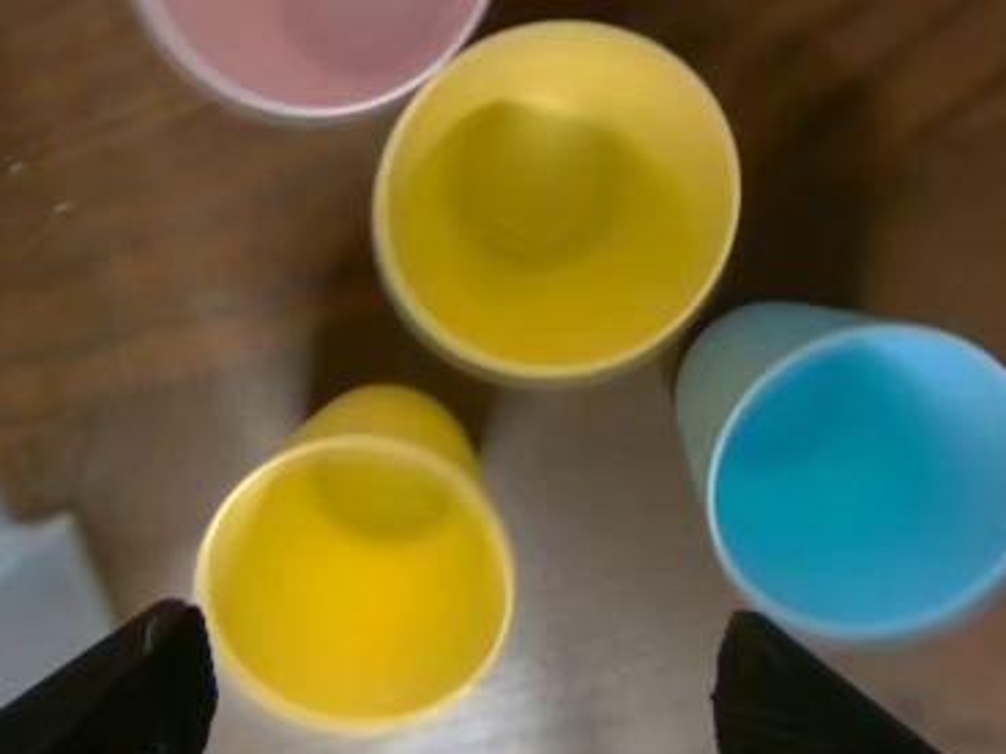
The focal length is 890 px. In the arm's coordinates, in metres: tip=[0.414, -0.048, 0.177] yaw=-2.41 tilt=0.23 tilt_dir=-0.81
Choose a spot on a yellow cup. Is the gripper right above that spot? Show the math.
Yellow cup: pixel (559, 168)
Going straight down, the gripper lands at: (459, 350)
Error right in the image ≈ 0.030 m
Error up in the image ≈ 0.057 m
Image right, in the arm's axes = (cos(yaw), sin(yaw)) = (cos(-2.41), sin(-2.41)) = (-0.744, -0.668)
Image up, in the arm's axes = (-sin(yaw), cos(yaw)) = (0.668, -0.744)
Move = error right × image right + error up × image up = 0.030 × (-0.744, -0.668) + 0.057 × (0.668, -0.744) = (0.016, -0.062) m
Target = tip + move = (0.414, -0.048) + (0.016, -0.062) = (0.430, -0.110) m
Length of the move = √(0.016² + (-0.062)²) = 0.064 m
Lined up (within 0.02 m)? 0.064 ≥ 0.02, so no
